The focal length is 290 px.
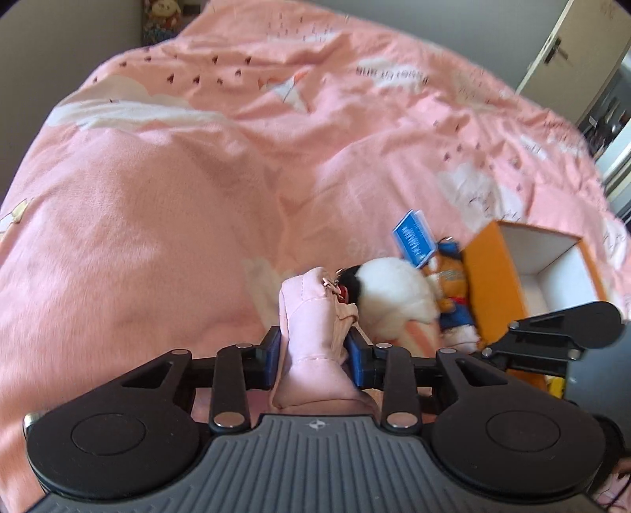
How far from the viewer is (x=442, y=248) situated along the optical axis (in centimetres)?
28.4

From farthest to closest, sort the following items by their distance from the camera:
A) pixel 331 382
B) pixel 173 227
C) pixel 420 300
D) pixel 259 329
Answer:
pixel 420 300
pixel 259 329
pixel 173 227
pixel 331 382

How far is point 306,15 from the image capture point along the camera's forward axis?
68.2 centimetres

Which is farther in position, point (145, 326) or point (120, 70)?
point (120, 70)

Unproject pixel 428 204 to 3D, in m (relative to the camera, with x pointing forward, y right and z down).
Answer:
(0.358, 0.144, -0.077)

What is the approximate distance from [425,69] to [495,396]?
0.72 metres

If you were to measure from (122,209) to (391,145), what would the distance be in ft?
1.16

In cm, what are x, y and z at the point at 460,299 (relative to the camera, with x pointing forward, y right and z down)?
(26.6, 14.2, 3.5)

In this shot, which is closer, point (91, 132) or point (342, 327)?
point (342, 327)

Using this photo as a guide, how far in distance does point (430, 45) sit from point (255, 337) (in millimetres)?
1147

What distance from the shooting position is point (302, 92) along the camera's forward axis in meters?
0.41

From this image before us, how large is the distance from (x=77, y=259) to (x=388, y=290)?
0.21 metres

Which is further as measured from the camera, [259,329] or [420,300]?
[420,300]

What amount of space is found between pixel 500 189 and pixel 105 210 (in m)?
0.56

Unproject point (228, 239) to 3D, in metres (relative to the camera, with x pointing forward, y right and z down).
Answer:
(0.204, -0.063, -0.018)

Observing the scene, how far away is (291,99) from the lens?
1.299 ft

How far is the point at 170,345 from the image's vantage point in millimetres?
124

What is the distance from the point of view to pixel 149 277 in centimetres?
13.1

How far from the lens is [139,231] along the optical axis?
141 mm

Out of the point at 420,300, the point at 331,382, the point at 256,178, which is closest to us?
the point at 331,382

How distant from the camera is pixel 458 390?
2.66 inches

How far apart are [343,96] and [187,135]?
0.31 metres

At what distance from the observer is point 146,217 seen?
5.83 inches
